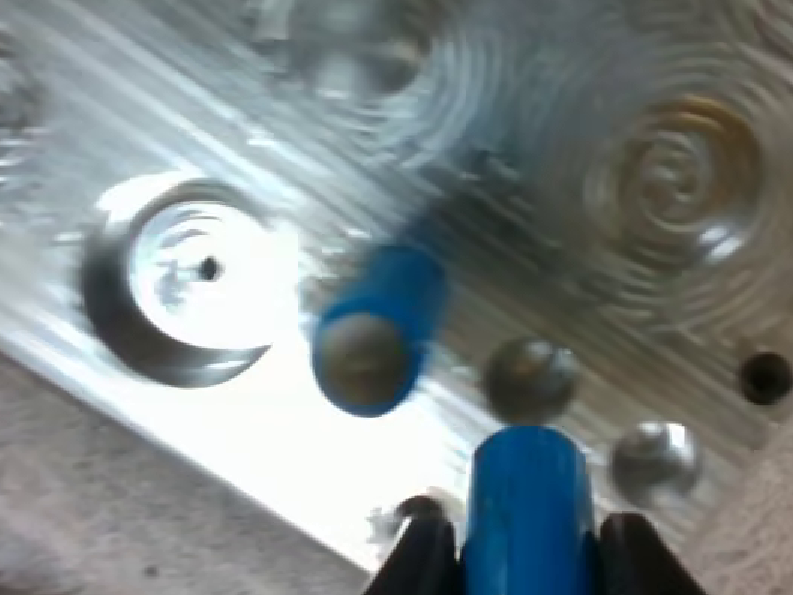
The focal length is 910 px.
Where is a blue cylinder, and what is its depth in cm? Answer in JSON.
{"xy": [400, 290], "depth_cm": 14.0}
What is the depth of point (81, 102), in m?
0.159
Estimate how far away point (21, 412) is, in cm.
23.0
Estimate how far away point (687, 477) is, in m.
0.178
